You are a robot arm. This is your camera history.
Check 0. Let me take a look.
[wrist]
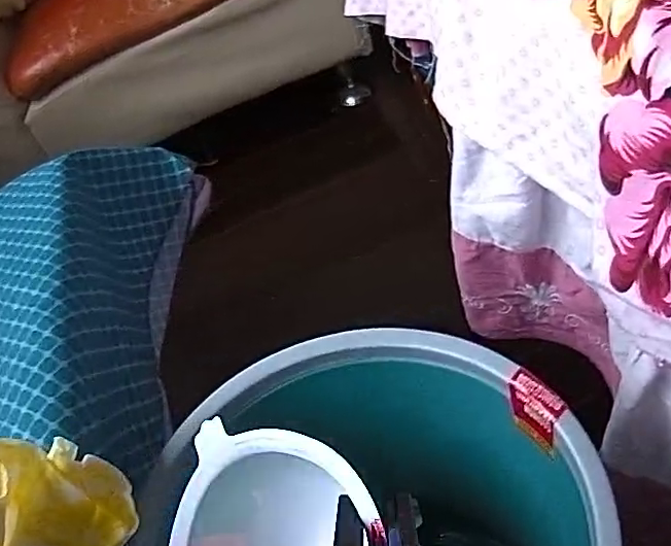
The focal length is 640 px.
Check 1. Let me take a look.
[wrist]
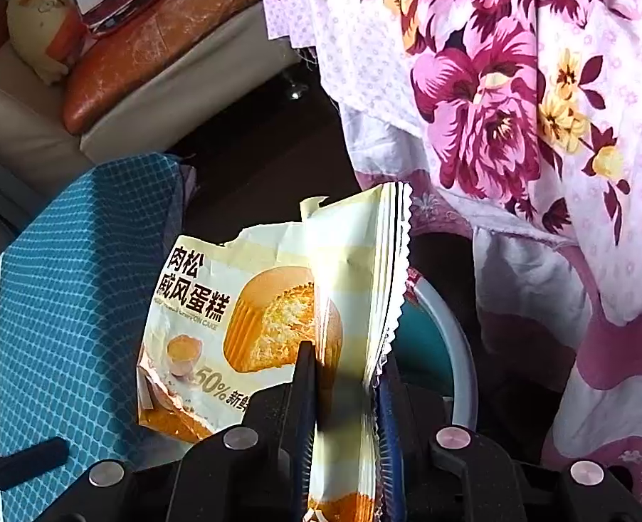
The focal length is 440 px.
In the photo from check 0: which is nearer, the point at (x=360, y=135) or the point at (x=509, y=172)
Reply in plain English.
Out of the point at (x=360, y=135) and the point at (x=509, y=172), closest to the camera is the point at (x=509, y=172).

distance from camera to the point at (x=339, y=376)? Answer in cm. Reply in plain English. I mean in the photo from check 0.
The point at (x=339, y=376) is at a depth of 33.3 cm.

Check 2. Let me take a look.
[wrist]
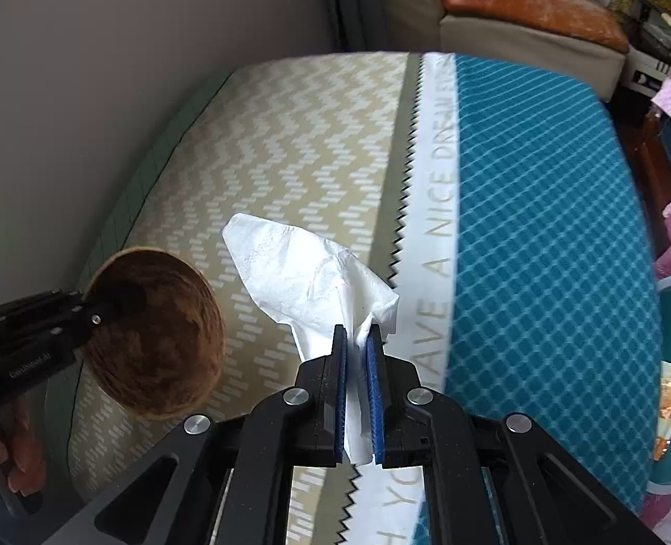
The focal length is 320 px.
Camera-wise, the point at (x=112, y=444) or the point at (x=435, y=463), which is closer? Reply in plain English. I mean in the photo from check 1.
Of the point at (x=435, y=463) and the point at (x=112, y=444), the one nearer the lens is the point at (x=435, y=463).

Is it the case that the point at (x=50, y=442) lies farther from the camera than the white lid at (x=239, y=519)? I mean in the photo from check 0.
yes

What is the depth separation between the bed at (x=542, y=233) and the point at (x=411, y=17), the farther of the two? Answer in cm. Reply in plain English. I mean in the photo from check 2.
With the bed at (x=542, y=233) set to zero depth, the point at (x=411, y=17) sits at 52.1 cm.

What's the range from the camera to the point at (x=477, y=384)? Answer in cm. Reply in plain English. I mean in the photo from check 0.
The point at (x=477, y=384) appears at a camera distance of 30.1 cm.

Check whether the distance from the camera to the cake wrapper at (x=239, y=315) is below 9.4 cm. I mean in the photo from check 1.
no

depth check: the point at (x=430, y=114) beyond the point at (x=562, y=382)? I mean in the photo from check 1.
no

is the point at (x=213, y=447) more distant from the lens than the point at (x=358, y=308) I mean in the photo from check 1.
no

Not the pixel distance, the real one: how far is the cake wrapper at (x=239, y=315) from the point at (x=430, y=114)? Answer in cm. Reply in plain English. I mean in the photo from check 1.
The cake wrapper at (x=239, y=315) and the point at (x=430, y=114) are 19.7 cm apart.

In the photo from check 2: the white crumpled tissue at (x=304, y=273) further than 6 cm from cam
yes

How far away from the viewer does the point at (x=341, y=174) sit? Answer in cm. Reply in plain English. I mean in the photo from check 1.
The range from the camera to the point at (x=341, y=174) is 104.2 cm.

